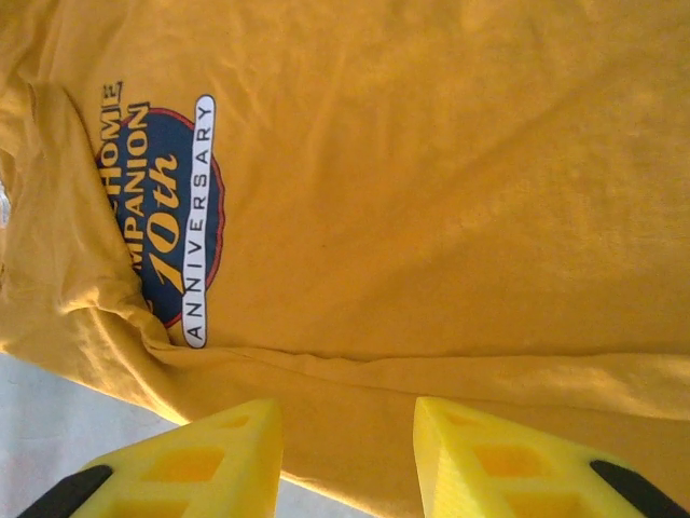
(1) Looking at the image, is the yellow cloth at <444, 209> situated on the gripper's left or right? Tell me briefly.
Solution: Measured against the claw, the yellow cloth lies right.
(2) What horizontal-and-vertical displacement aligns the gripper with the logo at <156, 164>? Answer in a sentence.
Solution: Relative to where the gripper currently aims, the logo at <156, 164> lies 0.132 m left and 0.002 m up.
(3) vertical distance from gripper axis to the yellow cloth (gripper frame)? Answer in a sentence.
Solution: According to the wrist camera, the yellow cloth sits relative to the claw's center line at 0.006 m up.
